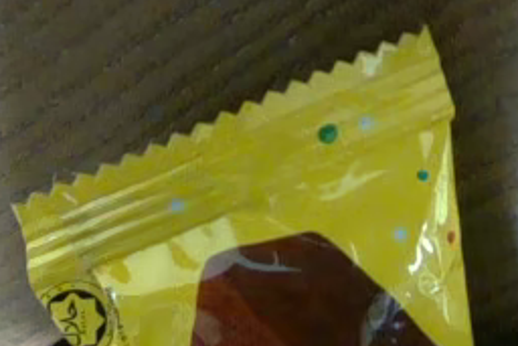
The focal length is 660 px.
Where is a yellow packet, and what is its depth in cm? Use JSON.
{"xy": [245, 262], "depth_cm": 7.5}
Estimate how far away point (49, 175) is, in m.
0.098
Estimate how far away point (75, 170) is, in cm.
9.8
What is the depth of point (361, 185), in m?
0.074
